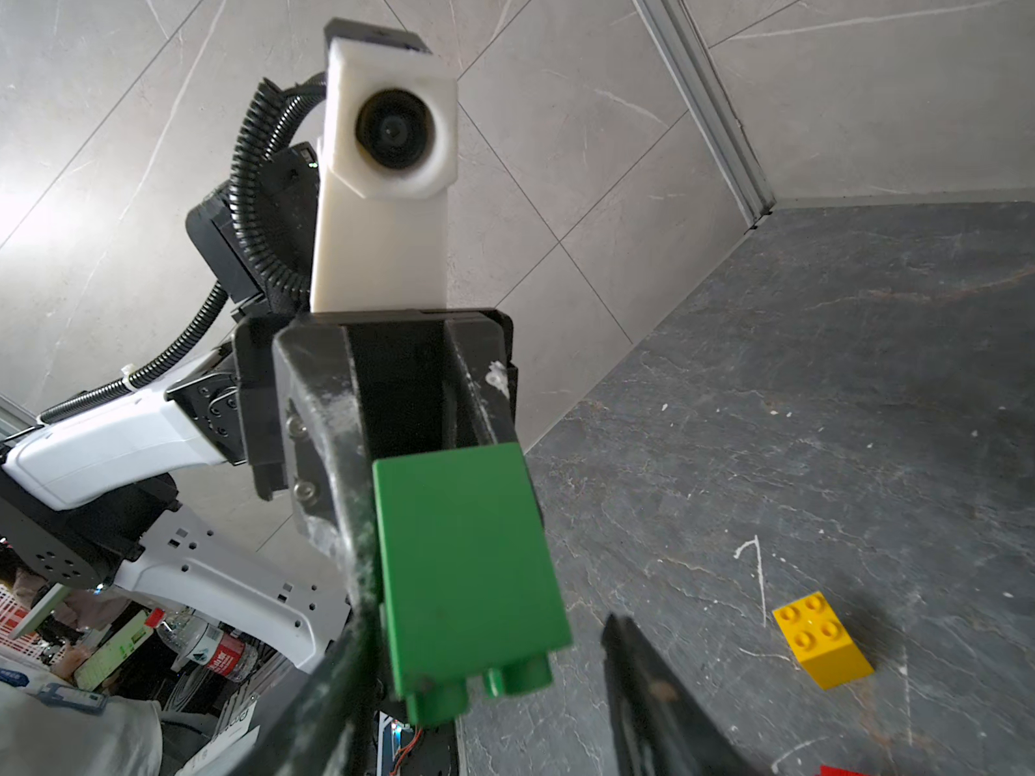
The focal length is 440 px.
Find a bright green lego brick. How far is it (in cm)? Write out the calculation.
Pixel: (474, 603)
Edge pixels: (384, 595), (553, 572)
Apparent span = √((553 − 384)² + (595 − 572)²) = 171 px
Real span ≈ 3.0 cm
Depth = focal length × real span / apparent span = 440 × 3.0 / 171 = 7.7 cm
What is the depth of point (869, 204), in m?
0.532
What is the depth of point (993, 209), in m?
0.404
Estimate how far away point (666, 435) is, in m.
0.509
